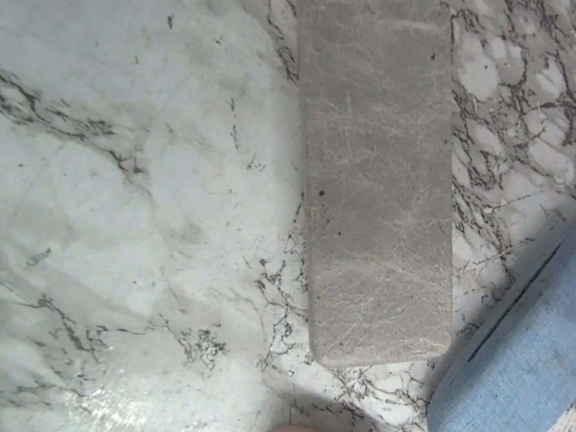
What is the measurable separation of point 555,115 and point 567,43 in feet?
0.123

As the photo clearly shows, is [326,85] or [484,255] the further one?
[484,255]

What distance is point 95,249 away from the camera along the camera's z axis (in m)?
0.211

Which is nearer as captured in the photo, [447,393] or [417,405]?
[447,393]

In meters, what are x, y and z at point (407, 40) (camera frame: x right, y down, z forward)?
(0.053, -0.069, 0.187)

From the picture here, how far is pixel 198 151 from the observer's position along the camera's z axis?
0.215m

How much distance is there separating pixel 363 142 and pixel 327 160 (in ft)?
0.056

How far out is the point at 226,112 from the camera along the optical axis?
21.6 cm

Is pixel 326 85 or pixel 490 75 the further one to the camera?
pixel 490 75

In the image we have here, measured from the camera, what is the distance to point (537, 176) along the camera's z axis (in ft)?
0.727

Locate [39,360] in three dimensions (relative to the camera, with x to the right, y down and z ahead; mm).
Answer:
(-104, 60, 209)

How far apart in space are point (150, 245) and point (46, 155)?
0.052 m

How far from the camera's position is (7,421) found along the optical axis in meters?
0.207

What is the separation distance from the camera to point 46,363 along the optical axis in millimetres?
209

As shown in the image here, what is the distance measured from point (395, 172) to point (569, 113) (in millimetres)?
123

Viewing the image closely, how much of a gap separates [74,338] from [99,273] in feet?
0.093

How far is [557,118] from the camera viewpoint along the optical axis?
0.223 metres

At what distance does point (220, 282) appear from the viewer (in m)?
0.213

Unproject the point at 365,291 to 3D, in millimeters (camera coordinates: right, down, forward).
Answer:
(34, 31, 183)

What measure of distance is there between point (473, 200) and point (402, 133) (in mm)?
65

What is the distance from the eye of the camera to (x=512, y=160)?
221 millimetres
